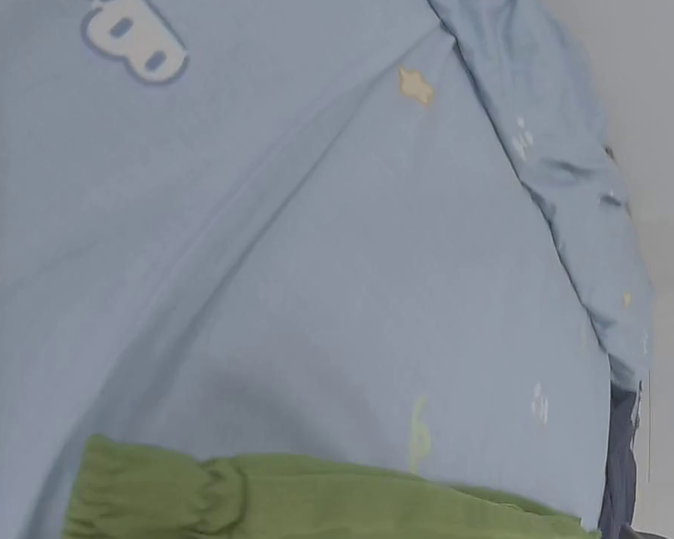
From where this photo was taken, how far away is the surface at 501,114? (Unit: inches) Round it. Answer in a sentence.
Measured from the camera, the surface at 501,114 is 14 inches away.

How far from the camera would you say the surface at 383,335 is? (Unit: inches) Round it. Answer in a sentence.
The distance from the camera to the surface at 383,335 is 8 inches.

What's nearer the camera in this picture, the surface at 649,62 or the surface at 168,299? Answer in a sentence.
Between the surface at 649,62 and the surface at 168,299, the one more in the foreground is the surface at 168,299.

Quick one: depth of the surface at 485,249? (Unit: inches) Round it. Answer in a sentence.
The range from the camera to the surface at 485,249 is 12 inches.

Calculate the distance from the surface at 253,153 to the surface at 617,191. (Unit: inches) Round it. Answer in a sentence.
In the real scene, the surface at 253,153 and the surface at 617,191 are separated by 25 inches, point to point.

How far off is the surface at 617,191 from whoever took this picture? (Unit: inches) Round it. Answer in a sentence.
Relative to the camera, the surface at 617,191 sits at a depth of 21 inches.

how far between the surface at 383,335 and the surface at 649,62
(Unit: inches) Round it. Answer in a sentence.
Taking depth into account, the surface at 383,335 and the surface at 649,62 are 57 inches apart.

